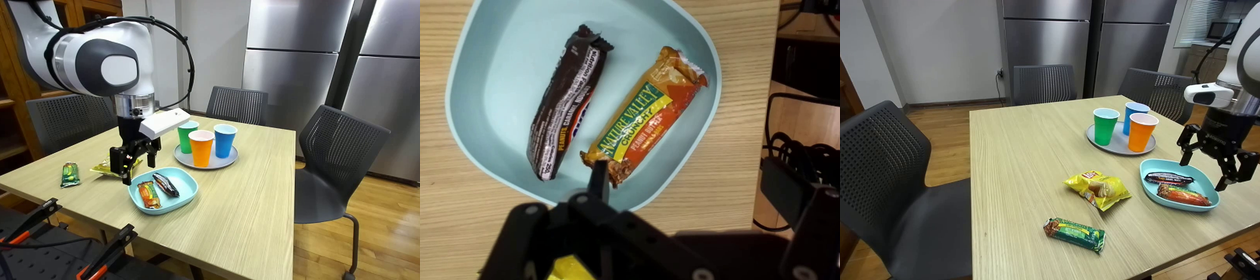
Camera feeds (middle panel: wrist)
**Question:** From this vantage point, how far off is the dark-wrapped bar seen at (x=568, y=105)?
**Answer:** Roughly 21.4 cm

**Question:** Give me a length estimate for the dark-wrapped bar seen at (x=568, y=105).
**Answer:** Roughly 11.9 cm

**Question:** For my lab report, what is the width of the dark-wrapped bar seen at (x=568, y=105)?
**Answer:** Roughly 3.3 cm

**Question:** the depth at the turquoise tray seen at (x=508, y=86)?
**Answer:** Roughly 23.6 cm

